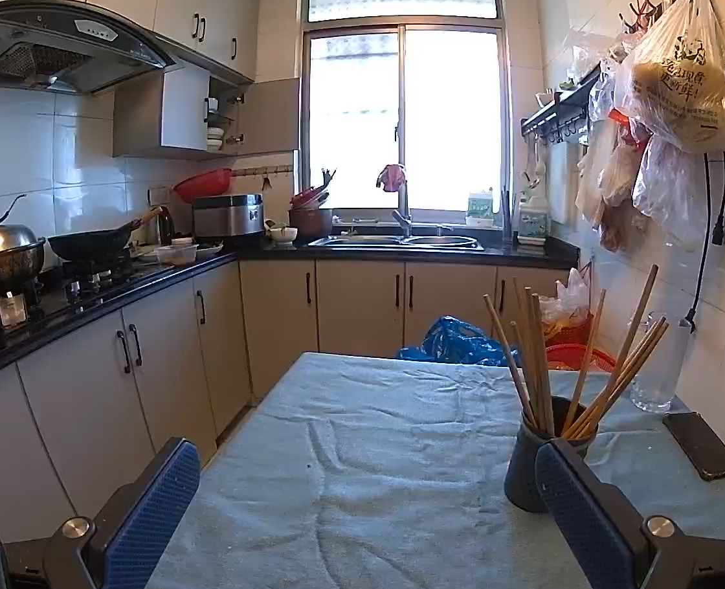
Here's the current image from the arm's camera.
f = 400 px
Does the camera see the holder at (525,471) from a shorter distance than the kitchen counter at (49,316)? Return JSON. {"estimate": true}
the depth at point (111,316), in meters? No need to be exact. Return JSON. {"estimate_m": 0.92}
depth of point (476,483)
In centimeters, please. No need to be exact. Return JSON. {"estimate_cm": 39}
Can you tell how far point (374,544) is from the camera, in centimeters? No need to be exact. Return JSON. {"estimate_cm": 31}
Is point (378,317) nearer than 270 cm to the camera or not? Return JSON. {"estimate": true}
